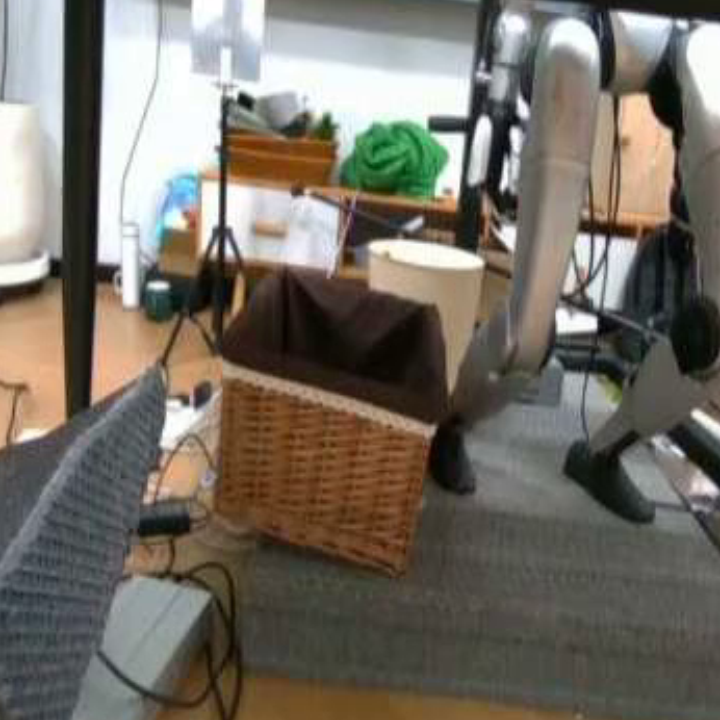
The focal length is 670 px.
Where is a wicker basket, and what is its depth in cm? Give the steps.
Position in the image: (321, 471)
Edge pixels: (222, 442), (418, 498)
Size in pixels = √((418 - 222)² + (498 - 442)²) = 204 px
Physical size ≈ 28.8 cm
Distance = focal length × physical size / size in pixels = 670 × 28.8 / 204 = 94.6 cm
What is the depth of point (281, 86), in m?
2.52
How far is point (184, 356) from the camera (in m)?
2.04
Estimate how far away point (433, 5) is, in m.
2.48
